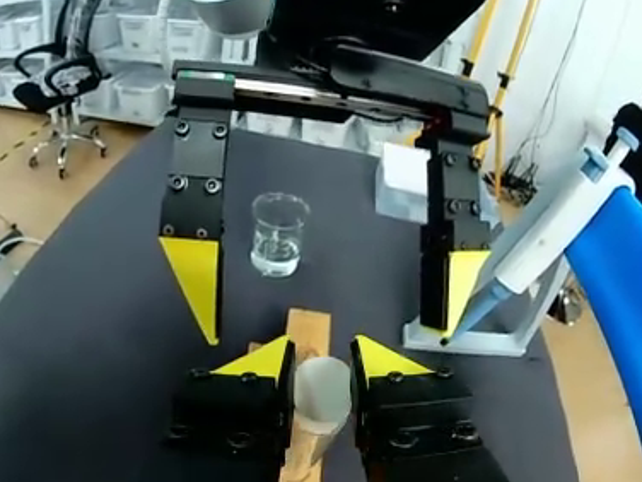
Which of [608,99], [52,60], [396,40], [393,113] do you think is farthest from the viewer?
[608,99]

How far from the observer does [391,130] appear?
2.014 meters

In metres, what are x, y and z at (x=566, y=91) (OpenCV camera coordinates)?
(1.724, -1.005, 1.934)

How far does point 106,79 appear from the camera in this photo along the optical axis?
5.840ft

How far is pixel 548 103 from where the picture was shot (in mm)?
2017

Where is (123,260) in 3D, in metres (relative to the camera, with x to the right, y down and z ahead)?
(-0.244, 0.029, 0.401)

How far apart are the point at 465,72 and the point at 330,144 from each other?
0.851 m

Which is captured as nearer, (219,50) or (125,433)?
(125,433)

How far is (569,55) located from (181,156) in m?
2.670

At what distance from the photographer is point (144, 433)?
0.864 feet

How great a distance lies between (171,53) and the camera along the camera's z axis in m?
1.613

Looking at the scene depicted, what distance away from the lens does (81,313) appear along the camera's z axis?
1.089 ft

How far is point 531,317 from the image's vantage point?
1.171 feet

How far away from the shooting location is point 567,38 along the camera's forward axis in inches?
66.45

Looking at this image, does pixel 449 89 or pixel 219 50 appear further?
pixel 219 50

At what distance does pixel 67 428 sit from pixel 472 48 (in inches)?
72.20

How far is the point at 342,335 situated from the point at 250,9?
1.114 feet
